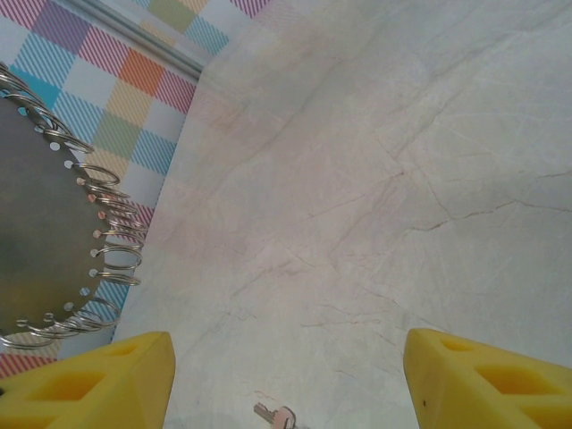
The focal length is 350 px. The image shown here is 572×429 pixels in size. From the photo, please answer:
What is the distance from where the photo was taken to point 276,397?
28.3 cm

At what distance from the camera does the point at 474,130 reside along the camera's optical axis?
0.227 meters

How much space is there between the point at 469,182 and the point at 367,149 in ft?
0.330

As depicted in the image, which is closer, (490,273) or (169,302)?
(490,273)

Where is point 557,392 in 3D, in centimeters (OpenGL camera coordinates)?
(4.8, -3.1, -6.0)

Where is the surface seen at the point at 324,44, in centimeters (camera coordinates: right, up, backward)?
(5.2, 20.8, -42.3)

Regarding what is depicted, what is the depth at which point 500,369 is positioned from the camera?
0.070 m

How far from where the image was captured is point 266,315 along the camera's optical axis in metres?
0.331

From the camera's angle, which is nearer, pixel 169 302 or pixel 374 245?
pixel 374 245

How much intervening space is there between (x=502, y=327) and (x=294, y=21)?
49.9cm

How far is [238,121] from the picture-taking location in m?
0.559

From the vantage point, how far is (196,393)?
0.381m

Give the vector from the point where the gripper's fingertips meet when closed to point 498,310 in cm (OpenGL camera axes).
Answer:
(11.1, -1.4, -8.7)

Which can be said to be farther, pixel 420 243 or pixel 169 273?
pixel 169 273

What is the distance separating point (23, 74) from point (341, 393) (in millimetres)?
830

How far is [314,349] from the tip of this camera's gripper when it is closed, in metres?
0.191

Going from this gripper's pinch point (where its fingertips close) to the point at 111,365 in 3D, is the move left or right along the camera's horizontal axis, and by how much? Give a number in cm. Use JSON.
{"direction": "left", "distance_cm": 3.7}

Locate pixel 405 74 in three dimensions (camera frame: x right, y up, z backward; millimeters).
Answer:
(105, 120, -296)

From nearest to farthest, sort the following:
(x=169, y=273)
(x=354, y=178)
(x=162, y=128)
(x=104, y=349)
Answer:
1. (x=104, y=349)
2. (x=354, y=178)
3. (x=169, y=273)
4. (x=162, y=128)

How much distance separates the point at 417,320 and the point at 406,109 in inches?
6.50

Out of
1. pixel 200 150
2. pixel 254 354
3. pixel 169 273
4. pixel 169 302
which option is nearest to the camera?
pixel 254 354

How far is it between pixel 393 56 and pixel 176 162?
0.553 m

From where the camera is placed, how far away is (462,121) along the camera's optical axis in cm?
23.6

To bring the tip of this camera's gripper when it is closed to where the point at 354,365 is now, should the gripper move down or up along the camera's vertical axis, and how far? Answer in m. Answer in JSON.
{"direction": "down", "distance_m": 0.066}

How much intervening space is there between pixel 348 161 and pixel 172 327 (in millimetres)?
342

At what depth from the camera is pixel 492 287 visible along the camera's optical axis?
0.186 metres

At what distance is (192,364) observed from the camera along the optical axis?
1.340ft
